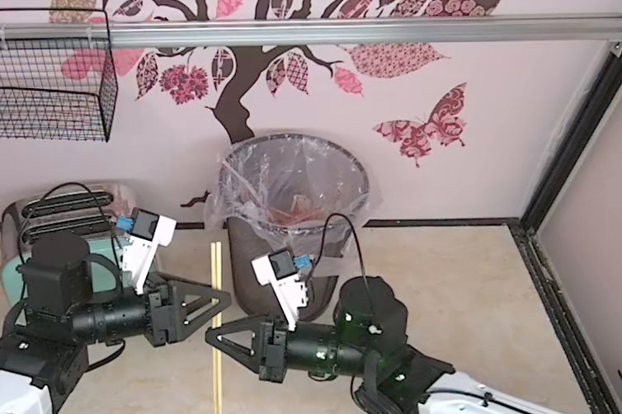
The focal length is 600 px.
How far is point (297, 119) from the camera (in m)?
1.112
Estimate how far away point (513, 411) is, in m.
0.542
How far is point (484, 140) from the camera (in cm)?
116.7
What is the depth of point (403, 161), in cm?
119.1
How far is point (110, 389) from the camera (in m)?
0.999
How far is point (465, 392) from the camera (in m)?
0.584
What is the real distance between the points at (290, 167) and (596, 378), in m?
0.666
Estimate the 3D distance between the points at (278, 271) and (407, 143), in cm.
62.2
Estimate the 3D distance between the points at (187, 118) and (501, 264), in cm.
68.0
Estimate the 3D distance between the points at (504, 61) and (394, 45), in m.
0.198
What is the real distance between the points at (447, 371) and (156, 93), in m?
0.698
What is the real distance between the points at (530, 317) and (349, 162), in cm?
46.5
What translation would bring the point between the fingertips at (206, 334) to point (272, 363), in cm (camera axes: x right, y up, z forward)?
7.5, -2.7, -6.1
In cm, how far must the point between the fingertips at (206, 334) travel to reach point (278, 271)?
12.1
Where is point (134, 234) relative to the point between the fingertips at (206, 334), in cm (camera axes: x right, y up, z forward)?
-7.6, 11.5, -7.2
